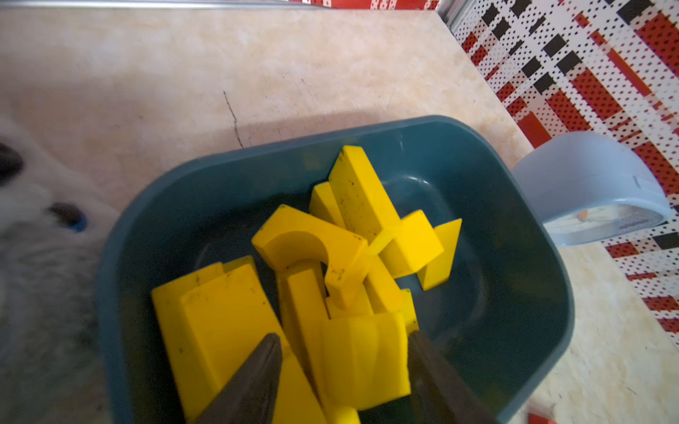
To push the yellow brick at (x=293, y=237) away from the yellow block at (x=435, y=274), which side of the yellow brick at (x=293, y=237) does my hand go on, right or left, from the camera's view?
Right.
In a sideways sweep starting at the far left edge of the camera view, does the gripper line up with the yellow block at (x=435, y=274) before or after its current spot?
After.
